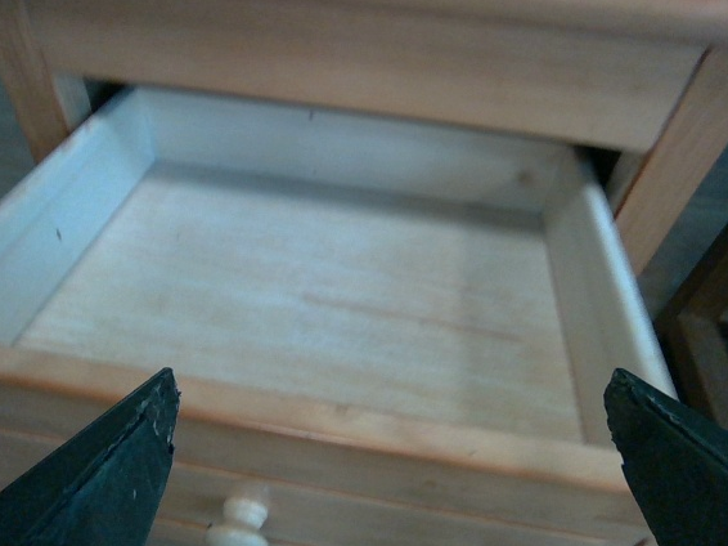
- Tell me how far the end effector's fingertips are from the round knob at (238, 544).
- ~137 millimeters.
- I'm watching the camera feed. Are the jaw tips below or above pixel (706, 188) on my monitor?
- Below.
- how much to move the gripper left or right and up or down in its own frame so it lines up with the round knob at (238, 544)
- 48 millimeters left and 122 millimeters down.
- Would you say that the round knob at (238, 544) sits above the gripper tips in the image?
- No.
